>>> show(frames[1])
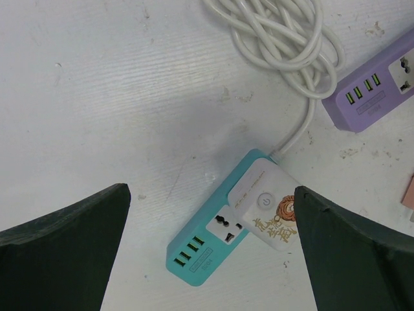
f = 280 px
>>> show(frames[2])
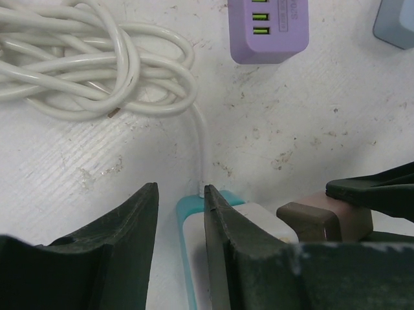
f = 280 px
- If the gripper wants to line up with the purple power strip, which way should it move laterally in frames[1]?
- right
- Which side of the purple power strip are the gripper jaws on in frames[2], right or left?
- left
